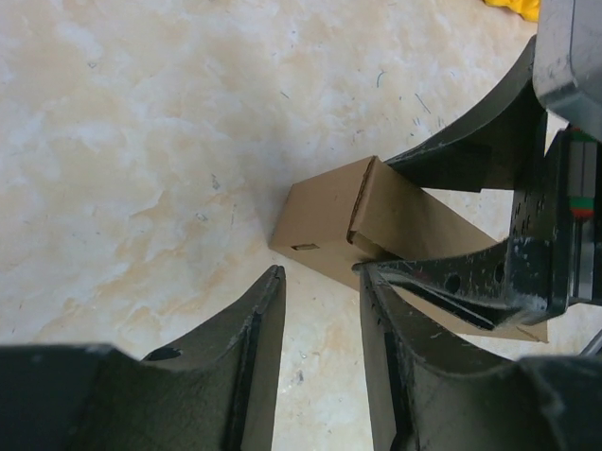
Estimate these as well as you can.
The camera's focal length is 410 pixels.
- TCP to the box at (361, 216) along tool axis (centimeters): 5.4
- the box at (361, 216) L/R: right
